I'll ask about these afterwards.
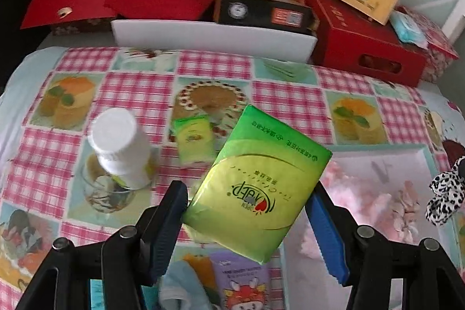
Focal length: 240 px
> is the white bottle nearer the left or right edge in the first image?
Left.
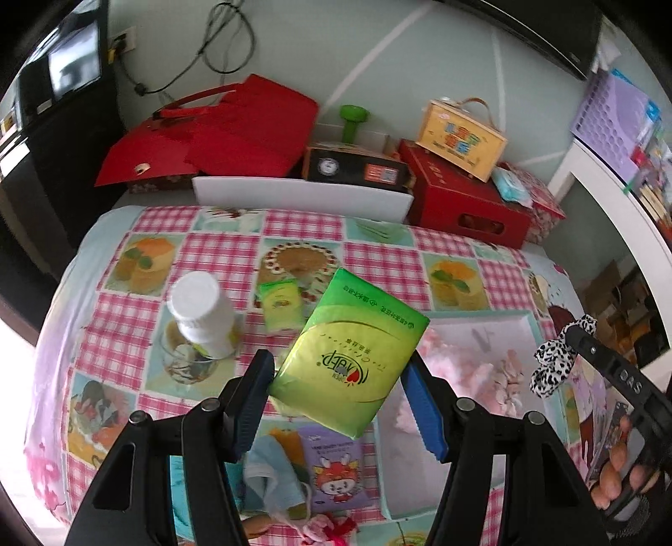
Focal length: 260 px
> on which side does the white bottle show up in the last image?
Left.
